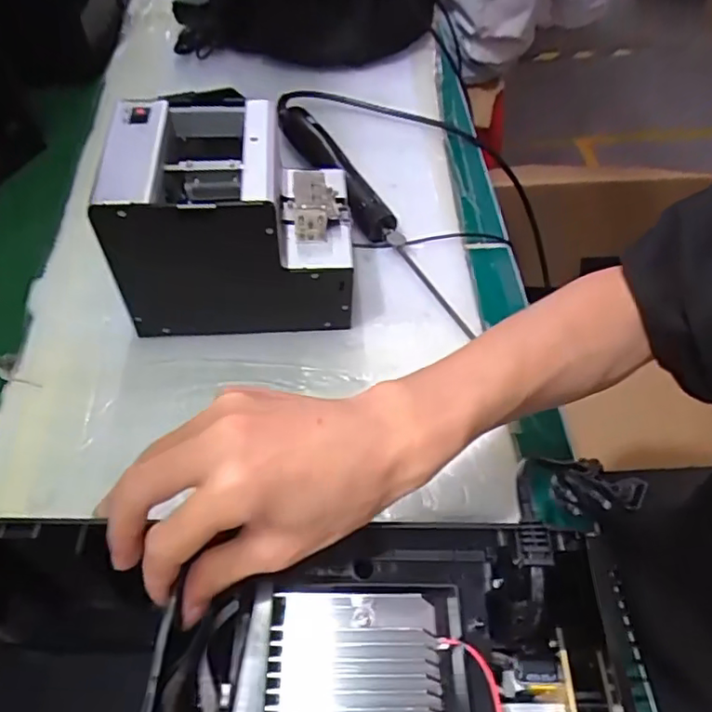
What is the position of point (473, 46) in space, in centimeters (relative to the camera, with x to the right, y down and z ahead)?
(23.0, -60.3, 115.3)

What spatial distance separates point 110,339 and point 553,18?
7.721 feet

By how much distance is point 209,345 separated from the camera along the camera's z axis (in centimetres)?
49.5

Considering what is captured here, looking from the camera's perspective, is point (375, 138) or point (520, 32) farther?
point (520, 32)

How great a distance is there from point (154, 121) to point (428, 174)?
304 mm

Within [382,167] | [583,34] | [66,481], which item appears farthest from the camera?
[583,34]

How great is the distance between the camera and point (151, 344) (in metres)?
0.49

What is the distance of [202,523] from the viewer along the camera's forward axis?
221 millimetres

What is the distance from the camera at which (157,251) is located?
421mm

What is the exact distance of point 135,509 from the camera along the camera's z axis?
237mm

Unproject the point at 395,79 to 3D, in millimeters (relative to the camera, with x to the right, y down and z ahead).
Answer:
(52, -361, 771)

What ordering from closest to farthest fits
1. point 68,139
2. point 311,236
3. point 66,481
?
point 66,481 < point 311,236 < point 68,139

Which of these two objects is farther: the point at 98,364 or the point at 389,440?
the point at 98,364

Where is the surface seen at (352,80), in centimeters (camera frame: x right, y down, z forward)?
(-0.4, -35.1, 75.2)

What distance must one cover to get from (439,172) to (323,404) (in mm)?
451

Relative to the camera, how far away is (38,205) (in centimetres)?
69.2

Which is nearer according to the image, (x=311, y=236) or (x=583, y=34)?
(x=311, y=236)

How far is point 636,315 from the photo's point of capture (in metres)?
0.34

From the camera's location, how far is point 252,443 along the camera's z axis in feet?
0.75

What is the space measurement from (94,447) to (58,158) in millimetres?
451

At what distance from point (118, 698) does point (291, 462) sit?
0.710ft

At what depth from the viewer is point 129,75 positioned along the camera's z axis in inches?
31.59

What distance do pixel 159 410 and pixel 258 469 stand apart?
27.0 centimetres
